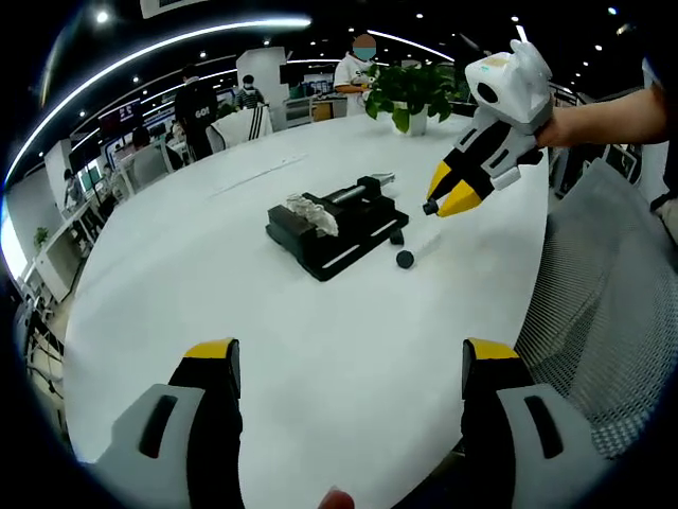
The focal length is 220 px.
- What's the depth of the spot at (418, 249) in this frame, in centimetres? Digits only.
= 25.0
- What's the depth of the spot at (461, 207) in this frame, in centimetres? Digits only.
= 20.0
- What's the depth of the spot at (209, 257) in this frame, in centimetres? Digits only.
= 27.0
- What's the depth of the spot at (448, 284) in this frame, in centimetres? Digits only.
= 20.6
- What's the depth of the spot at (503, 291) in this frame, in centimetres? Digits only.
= 18.9
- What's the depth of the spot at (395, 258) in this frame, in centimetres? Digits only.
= 24.3
